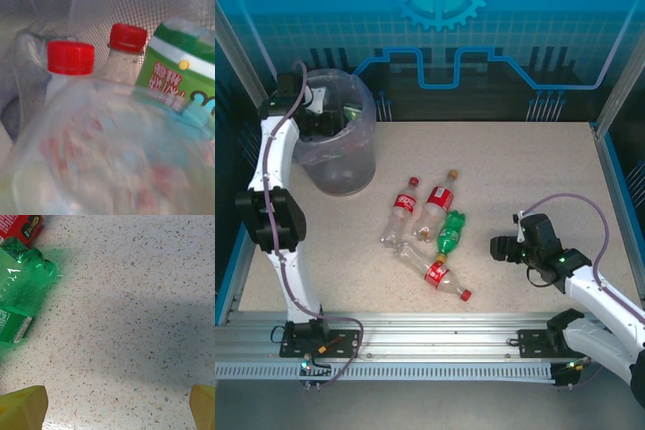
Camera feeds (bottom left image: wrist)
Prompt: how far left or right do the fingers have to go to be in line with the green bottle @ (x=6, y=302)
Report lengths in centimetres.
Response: 10.8 centimetres to the left

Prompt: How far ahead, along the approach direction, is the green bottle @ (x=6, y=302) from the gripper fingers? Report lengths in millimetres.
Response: ~99 millimetres

